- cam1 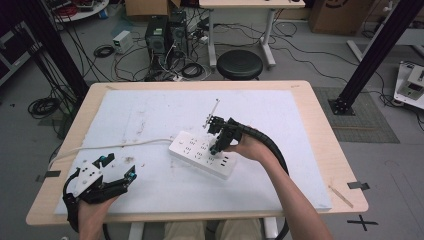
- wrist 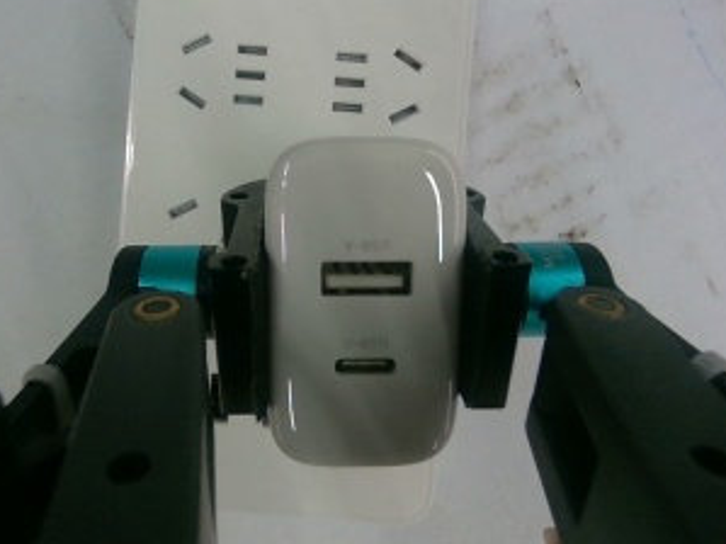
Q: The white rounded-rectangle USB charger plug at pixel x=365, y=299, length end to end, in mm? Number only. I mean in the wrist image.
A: 60
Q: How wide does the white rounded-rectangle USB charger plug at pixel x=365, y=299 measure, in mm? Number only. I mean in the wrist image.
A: 33
